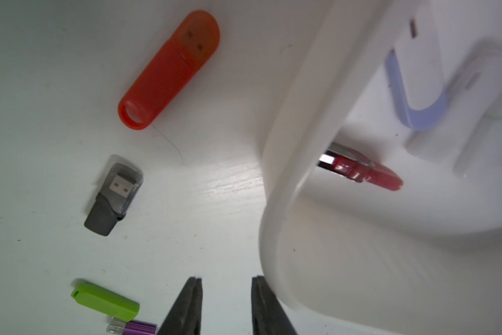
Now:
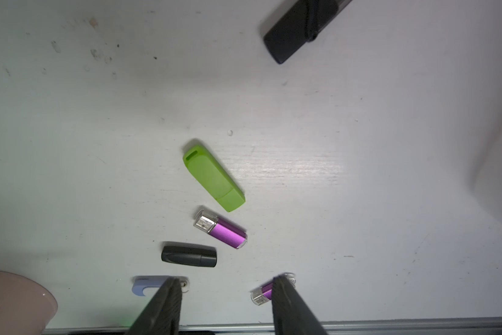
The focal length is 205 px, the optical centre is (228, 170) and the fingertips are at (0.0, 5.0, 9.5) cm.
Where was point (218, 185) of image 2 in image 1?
[107, 308]
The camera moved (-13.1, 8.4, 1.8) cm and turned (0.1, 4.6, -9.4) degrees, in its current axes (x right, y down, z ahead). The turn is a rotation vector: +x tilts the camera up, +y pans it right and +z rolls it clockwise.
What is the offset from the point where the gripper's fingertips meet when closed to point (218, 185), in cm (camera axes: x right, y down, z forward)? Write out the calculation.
In image 1: (107, 308)
Lens distortion: small
With the camera's turn undone = (107, 308) rotated by (-0.1, -4.6, 9.4) degrees = (61, 292)
Parallax in x = 61 - 218 = -157 px
Pixels from centre = 61 - 228 = -167 px
Depth = (focal length × move right - pixels from centre × move ahead) / parallax = (205 × (-13.1) - (-167) × 1.8) / (-157) = (-2685.5 - (-300.6)) / (-157) = -2384.9 / (-157) = 15.2 cm
Right of the camera = (x - centre x) × depth / focal length = (218 - 228) × 15.2 / 205 = -0.7 cm
Down from the camera = (y - centre y) × depth / focal length = (185 - 170) × 15.2 / 205 = 1.1 cm
Offset = (right, down, depth) - fingertips = (-0.7, 1.1, 15.2) - (0.0, 5.0, 9.5) = (-0.7, -3.9, 5.7) cm
Between the fingers? no
